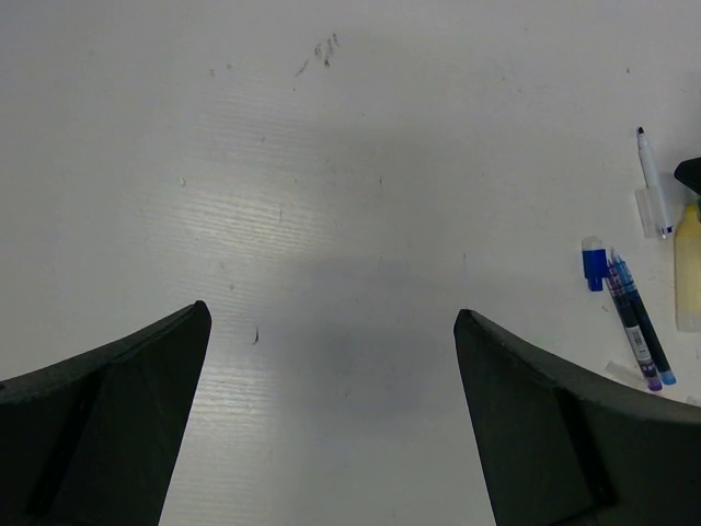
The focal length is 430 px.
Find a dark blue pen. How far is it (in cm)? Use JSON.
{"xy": [648, 328], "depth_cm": 34.5}
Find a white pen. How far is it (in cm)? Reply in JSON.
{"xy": [653, 181], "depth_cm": 35.0}
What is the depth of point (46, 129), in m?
0.292
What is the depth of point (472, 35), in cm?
32.9
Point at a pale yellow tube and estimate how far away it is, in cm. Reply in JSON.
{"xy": [688, 274], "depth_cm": 35.2}
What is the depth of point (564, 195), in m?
0.340
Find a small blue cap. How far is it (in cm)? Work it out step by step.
Position in the image: (593, 264)
Edges: (592, 237), (597, 291)
Size in pixels = √((597 - 592)² + (291 - 237)²) = 54 px
True size ≈ 4.3 cm
Distance from the camera = focal length · true size / size in pixels = 430 · 4.3 / 54 = 34.2 cm
